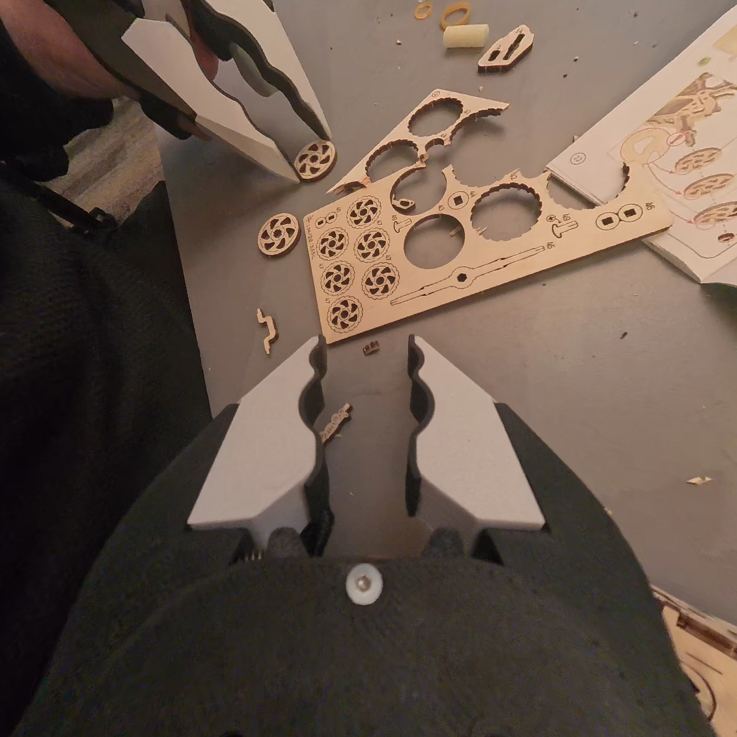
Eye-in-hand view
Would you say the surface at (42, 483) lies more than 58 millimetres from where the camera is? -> yes
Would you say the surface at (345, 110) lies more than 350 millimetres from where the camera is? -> no
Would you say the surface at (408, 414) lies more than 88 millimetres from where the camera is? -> yes
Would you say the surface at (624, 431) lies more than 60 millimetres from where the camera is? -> yes
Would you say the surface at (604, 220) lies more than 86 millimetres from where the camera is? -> yes
